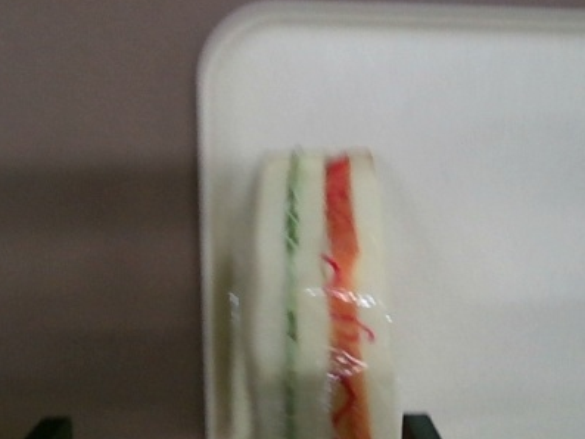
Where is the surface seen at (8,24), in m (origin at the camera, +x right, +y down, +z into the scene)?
(-0.121, -0.084, 0.246)

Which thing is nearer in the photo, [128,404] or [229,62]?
[229,62]

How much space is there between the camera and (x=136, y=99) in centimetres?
25.3

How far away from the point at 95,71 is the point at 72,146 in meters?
0.035

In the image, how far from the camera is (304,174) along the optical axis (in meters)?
0.213

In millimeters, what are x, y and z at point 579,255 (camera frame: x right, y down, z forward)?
(141, 18, 273)

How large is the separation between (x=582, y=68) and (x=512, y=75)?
1.36 inches

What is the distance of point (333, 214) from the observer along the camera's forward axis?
0.664 ft

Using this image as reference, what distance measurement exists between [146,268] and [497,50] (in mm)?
189

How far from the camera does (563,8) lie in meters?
0.253

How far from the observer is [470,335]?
27.7cm

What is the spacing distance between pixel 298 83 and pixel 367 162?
5.4 centimetres

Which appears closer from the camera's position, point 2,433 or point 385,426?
point 385,426

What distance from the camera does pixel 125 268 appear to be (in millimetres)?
267

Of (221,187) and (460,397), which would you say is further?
(460,397)

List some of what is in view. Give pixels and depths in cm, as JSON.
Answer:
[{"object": "sandwich", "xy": [316, 341], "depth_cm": 18.5}]

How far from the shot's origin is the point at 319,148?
258mm

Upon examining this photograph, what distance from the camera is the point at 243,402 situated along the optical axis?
193 millimetres
